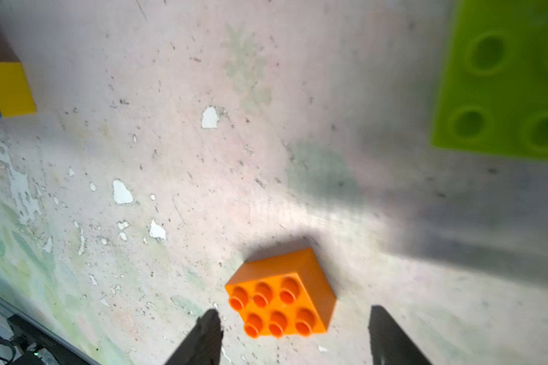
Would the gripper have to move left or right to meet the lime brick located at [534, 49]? right
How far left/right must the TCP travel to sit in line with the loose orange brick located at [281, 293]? left 0.004 metres
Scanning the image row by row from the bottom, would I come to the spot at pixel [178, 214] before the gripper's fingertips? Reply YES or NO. NO
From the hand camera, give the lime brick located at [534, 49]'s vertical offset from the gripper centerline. up 0.085 metres
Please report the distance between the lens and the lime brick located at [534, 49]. 0.060 metres
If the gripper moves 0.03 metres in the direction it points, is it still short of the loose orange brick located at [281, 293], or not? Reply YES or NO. NO
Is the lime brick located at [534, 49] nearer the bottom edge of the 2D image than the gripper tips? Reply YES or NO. NO
